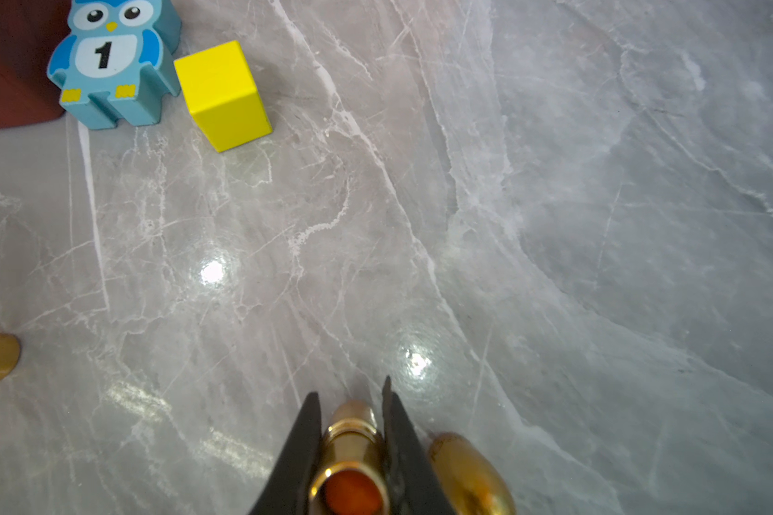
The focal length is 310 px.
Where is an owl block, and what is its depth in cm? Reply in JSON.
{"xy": [111, 62], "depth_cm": 15.2}
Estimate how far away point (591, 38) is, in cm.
18.1
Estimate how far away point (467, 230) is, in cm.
14.5
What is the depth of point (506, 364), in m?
0.127
